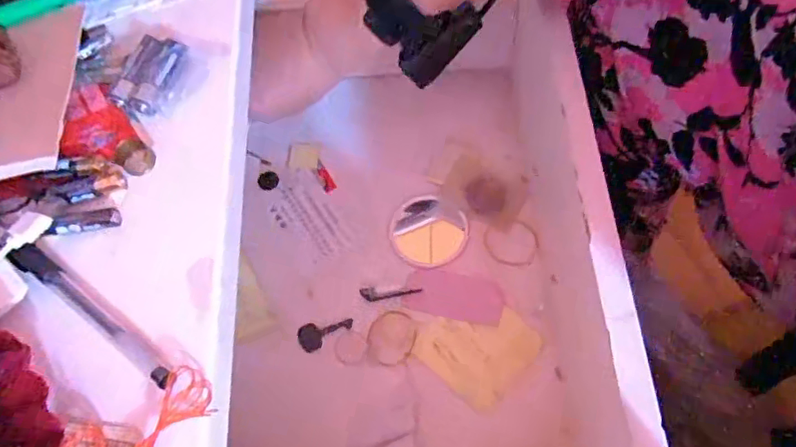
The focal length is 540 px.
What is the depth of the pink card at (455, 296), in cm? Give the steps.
Edges: (409, 283), (505, 304)
Actual span ≈ 7.8 cm
Span in pixels = √((505 − 409)² + (304 − 283)²) = 98 px
Depth = focal length × actual span ÷ span in pixels = 540 × 7.8 ÷ 98 = 43.0 cm
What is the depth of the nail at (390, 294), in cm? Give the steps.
Edges: (359, 292), (422, 292)
Actual span ≈ 5.0 cm
Span in pixels = 422 − 359 = 63 px
Depth = focal length × actual span ÷ span in pixels = 540 × 5.0 ÷ 63 = 42.9 cm
